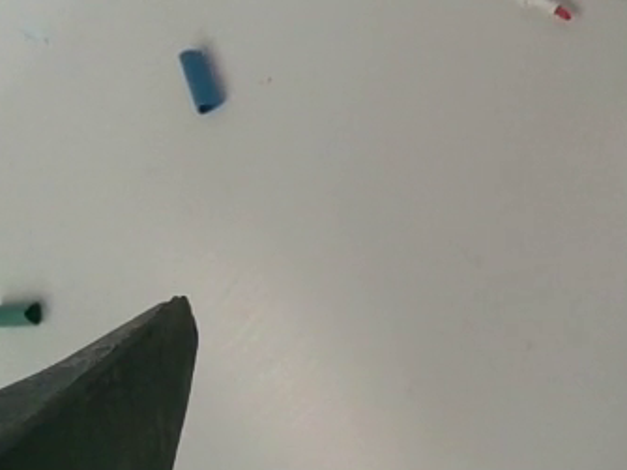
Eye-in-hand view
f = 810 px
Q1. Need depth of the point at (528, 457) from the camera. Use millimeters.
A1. It's about 327 mm away.

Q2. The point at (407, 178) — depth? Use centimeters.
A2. 35.8 cm from the camera.

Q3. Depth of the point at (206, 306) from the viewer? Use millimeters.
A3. Somewhere near 406 mm.

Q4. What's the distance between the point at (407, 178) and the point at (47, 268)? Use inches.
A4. Around 8.2 in, point to point.

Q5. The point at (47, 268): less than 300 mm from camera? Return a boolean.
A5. False

